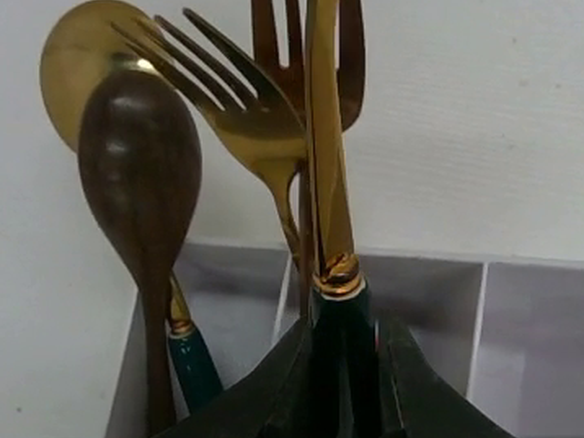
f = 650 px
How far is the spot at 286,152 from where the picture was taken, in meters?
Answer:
0.16 m
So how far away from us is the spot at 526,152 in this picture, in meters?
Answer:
0.28 m
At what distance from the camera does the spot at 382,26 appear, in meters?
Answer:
0.30 m
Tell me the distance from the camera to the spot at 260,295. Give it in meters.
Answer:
0.27 m
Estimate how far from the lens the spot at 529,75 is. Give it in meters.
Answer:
0.29 m
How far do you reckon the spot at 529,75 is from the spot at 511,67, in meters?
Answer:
0.01 m
